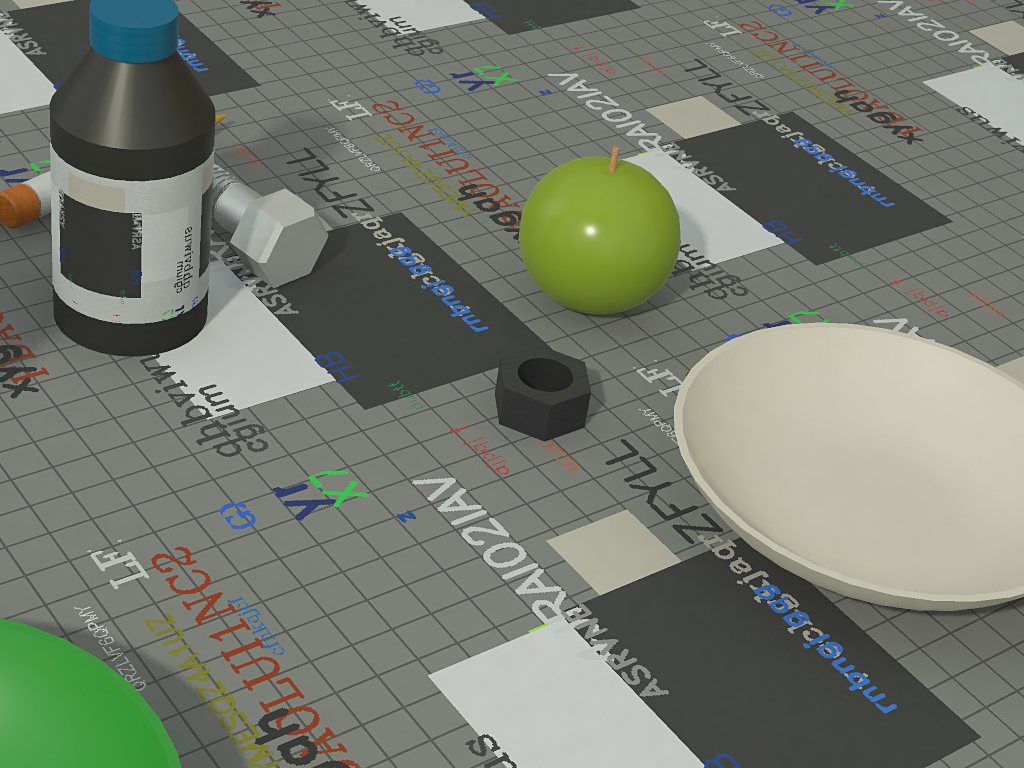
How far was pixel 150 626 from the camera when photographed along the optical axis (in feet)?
1.931

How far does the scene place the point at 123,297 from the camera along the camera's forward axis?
2.236 feet

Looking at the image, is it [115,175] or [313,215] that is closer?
[115,175]

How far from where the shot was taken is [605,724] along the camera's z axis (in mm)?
580

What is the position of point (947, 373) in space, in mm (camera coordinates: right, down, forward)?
(165, -4, 715)

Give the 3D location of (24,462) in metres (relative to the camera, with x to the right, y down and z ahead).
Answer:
(-0.166, 0.027, 0.643)

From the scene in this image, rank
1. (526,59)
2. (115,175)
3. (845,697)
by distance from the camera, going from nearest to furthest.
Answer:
(845,697)
(115,175)
(526,59)

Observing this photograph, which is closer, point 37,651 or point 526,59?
point 37,651

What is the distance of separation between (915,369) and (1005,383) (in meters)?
0.034

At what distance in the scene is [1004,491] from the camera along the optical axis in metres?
0.686

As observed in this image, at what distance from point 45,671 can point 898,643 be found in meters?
0.277

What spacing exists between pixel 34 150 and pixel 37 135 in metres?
0.013

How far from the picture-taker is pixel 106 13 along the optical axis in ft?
2.097

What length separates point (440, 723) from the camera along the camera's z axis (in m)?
0.572

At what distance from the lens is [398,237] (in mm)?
787

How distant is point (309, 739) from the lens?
1.837 ft

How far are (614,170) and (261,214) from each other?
138mm
